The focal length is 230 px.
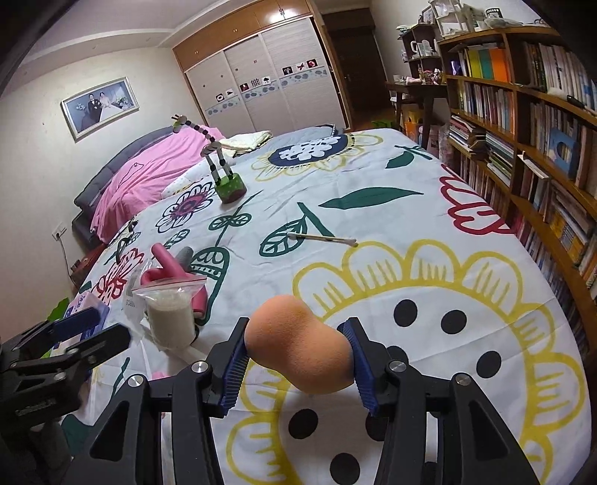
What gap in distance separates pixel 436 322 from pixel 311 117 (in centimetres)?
369.6

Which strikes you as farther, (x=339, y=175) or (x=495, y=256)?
(x=339, y=175)

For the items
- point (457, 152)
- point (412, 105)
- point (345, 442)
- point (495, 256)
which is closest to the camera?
point (345, 442)

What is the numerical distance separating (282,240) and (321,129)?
2.174 metres

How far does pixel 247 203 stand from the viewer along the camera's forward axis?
12.18 inches

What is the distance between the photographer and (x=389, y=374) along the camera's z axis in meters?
0.069

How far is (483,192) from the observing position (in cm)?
100.4

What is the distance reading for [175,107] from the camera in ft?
8.503

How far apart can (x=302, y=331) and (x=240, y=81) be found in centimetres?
403.5

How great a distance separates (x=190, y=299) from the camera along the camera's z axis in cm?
15.5

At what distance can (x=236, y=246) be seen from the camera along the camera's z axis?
0.246 meters

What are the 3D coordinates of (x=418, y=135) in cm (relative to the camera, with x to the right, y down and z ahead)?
(122.8, -132.0, 189.4)

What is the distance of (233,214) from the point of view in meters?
0.301

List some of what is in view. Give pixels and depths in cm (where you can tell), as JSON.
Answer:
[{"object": "cotton swab", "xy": [323, 238], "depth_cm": 21.2}, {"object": "bookshelf", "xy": [541, 157]}, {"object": "orange makeup sponge", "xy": [299, 351], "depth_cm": 9.1}]

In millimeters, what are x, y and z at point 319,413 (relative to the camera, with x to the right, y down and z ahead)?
(11, 87, 112)

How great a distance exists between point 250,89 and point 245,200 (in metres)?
3.711

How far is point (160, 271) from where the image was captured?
19.9cm

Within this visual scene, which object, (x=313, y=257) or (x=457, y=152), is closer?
(x=313, y=257)
